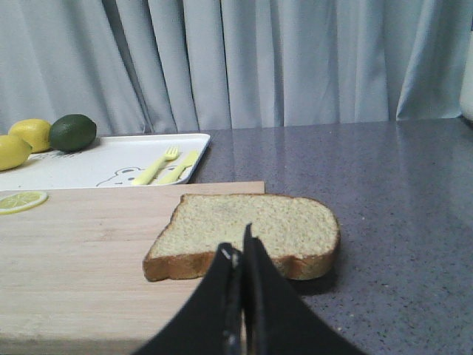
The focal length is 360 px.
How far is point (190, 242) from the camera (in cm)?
27.7
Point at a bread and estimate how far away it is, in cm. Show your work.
Pixel: (298, 229)
Endpoints: (157, 237), (339, 236)
Span in pixels = sqrt((339 - 157)^2 + (237 - 236)^2) = 182 px
Physical span ≈ 14.0 cm
Distance = focal length * physical span / span in pixels = 360 * 14.0 / 182 = 27.7 cm
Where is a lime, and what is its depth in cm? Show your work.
Pixel: (72, 132)
Endpoints: (73, 114), (73, 151)
Span in pixels = 151 - 114 = 37 px
Physical span ≈ 6.8 cm
Distance = focal length * physical span / span in pixels = 360 * 6.8 / 37 = 66.2 cm
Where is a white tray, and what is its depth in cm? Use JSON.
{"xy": [115, 159], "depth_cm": 61.2}
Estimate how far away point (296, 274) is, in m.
0.255
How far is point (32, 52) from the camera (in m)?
0.765
